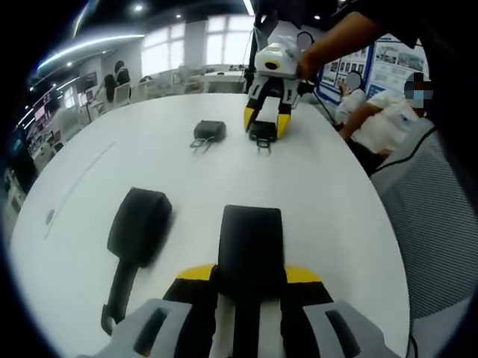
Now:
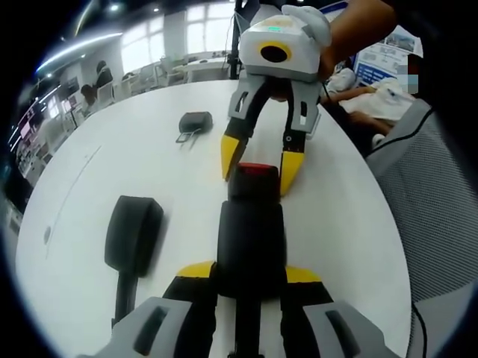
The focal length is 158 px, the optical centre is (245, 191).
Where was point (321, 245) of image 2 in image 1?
[322, 253]
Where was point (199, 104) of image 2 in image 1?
[214, 113]
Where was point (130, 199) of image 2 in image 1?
[141, 191]
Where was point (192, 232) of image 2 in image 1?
[198, 229]
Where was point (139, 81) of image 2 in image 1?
[156, 86]
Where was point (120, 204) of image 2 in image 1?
[131, 195]
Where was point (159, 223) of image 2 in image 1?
[167, 216]
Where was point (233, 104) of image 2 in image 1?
moved
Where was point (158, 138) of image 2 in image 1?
[173, 141]
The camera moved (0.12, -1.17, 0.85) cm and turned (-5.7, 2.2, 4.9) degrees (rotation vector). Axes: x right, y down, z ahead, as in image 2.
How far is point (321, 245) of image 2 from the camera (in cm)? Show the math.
Match in image 1: (322, 253)
Lens distortion: too large to triangulate
Depth by eye ≈ 13.4 cm
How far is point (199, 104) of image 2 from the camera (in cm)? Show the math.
Match in image 1: (214, 113)
Lens distortion: too large to triangulate
Depth by eye ≈ 34.6 cm
